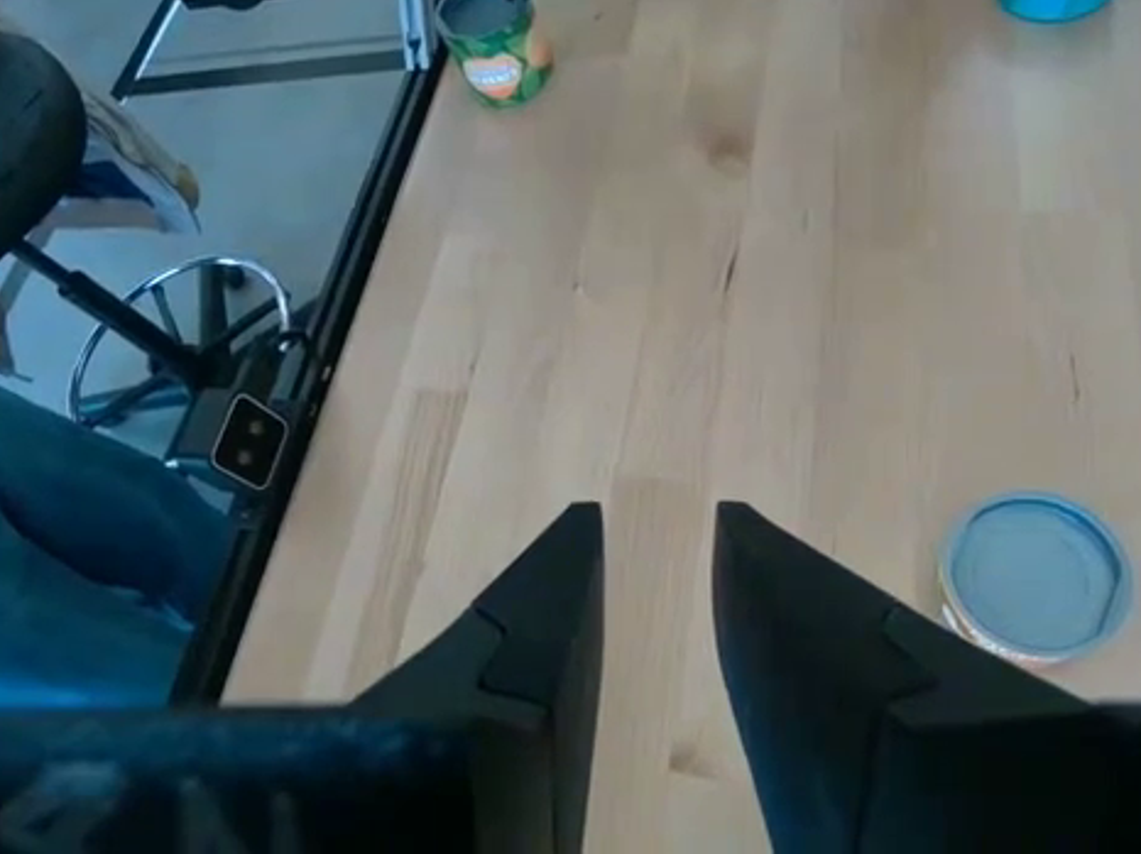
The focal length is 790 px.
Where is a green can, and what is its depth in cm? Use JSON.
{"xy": [500, 50], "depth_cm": 51.1}
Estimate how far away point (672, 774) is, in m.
0.332
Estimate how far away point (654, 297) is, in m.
0.443
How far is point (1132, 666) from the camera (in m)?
0.303
